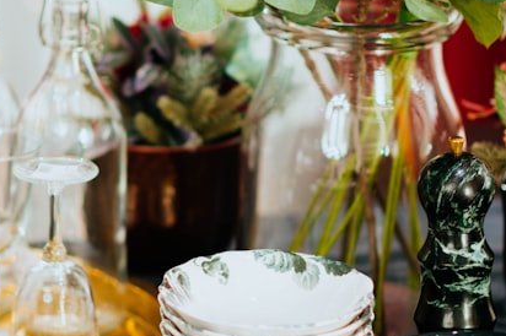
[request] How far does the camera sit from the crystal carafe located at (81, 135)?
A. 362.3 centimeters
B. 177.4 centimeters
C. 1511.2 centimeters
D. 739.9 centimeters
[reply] B.
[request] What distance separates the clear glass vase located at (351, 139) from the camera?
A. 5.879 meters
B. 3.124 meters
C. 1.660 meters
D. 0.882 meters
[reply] C.
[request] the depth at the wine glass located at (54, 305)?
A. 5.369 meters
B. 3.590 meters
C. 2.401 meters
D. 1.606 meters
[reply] D.
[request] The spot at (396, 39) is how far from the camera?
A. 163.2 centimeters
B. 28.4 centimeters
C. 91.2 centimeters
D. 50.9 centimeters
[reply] A.
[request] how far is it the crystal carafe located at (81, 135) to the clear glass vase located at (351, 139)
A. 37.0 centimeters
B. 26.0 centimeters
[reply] B.
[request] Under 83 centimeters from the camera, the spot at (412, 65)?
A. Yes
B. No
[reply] B.
